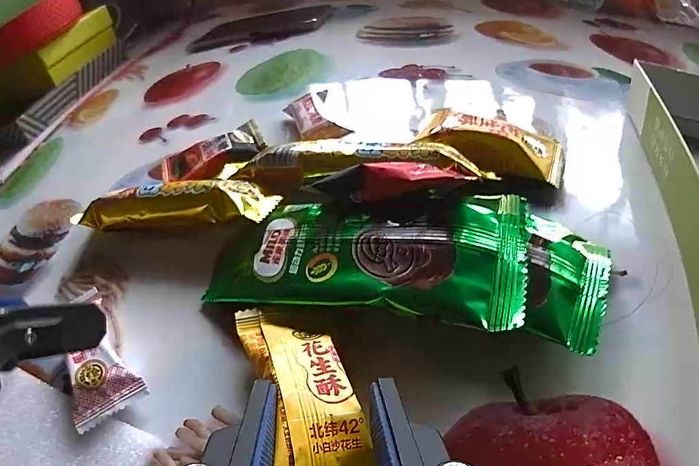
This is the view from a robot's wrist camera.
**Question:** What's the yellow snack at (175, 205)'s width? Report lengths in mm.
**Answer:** 23 mm

